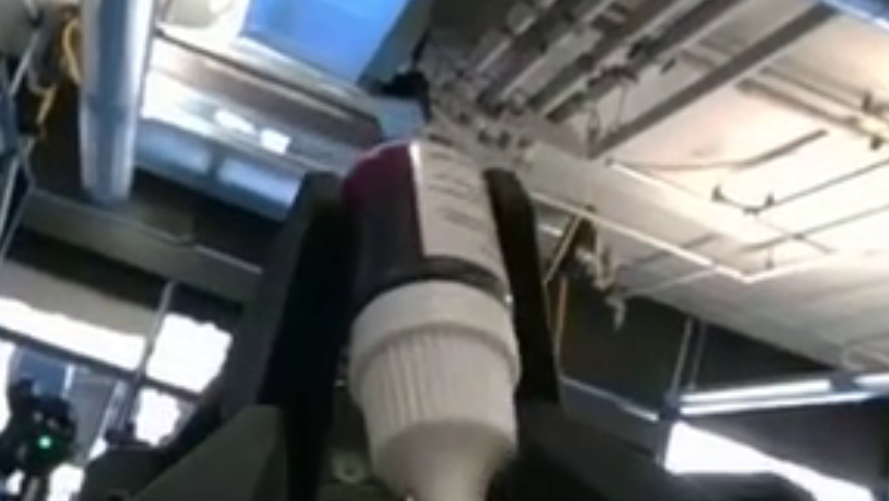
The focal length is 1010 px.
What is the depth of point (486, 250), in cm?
11.2
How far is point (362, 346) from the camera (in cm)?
10.6
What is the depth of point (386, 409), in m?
0.101
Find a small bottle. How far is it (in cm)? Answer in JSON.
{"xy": [436, 365], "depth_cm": 10.1}
